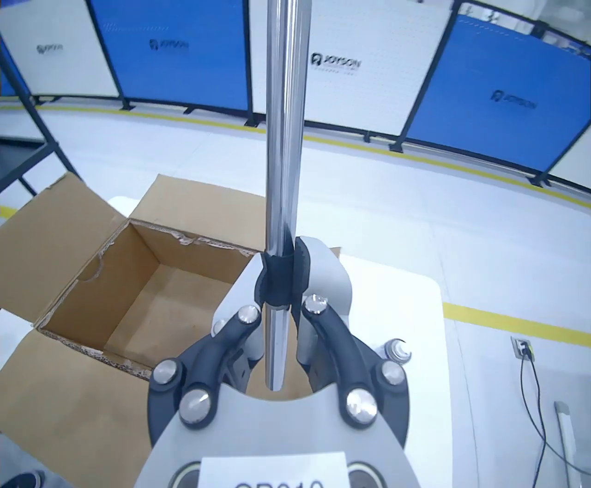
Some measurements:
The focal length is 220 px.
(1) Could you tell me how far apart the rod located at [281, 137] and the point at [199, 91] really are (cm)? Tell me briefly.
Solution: approx 271.6 cm
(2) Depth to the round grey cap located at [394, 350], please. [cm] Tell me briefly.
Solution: Looks like 37.3 cm.
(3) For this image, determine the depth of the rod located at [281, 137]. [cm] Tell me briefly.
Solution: Maybe 9.4 cm.
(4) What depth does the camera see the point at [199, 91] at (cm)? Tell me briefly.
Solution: 214.5 cm or so.
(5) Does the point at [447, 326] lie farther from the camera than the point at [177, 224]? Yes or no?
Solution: Yes
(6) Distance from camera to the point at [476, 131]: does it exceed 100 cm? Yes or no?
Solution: Yes
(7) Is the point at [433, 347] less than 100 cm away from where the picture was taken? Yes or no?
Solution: Yes
